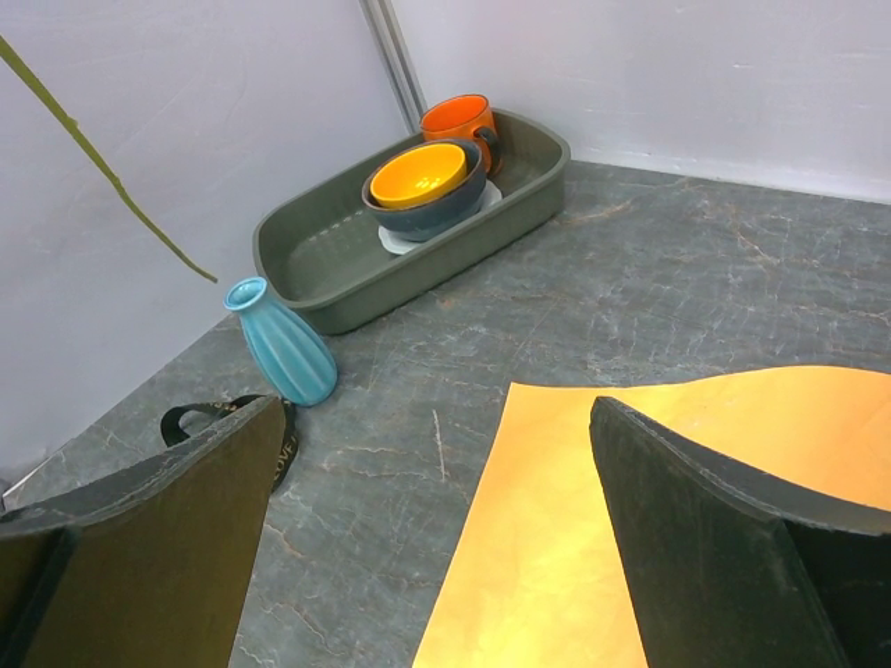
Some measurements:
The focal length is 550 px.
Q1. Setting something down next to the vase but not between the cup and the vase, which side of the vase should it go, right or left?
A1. left

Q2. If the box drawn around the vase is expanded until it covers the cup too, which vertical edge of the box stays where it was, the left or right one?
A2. left

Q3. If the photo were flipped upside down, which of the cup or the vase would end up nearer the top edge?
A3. the vase

